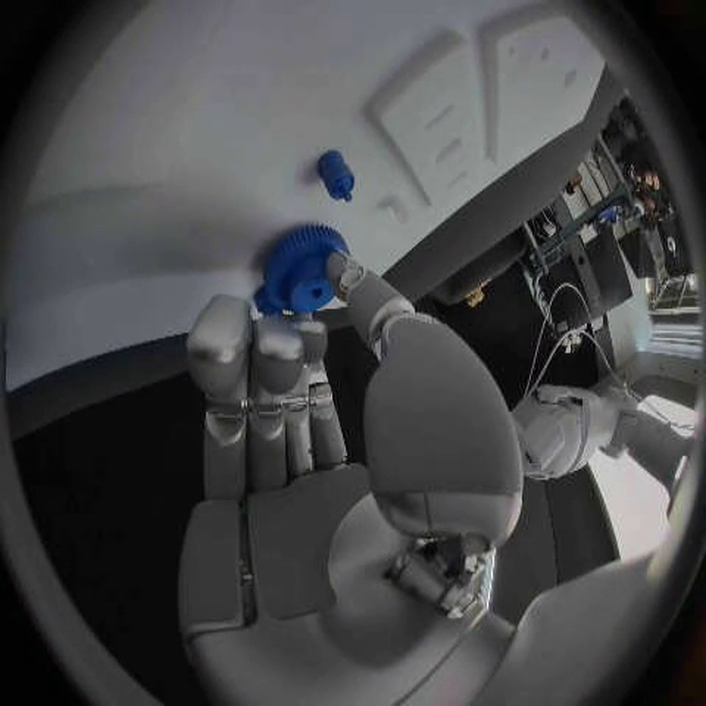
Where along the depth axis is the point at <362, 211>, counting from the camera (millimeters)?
About 122 millimeters from the camera.

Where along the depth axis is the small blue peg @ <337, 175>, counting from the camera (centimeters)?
Looks like 7.4 centimeters.

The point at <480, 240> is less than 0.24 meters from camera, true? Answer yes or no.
No.

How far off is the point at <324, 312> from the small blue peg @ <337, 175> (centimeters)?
Close to 20.4 centimeters.

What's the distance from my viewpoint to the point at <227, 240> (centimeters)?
I'd estimate 8.6 centimeters.

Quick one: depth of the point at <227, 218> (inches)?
I'd estimate 3.0 inches.

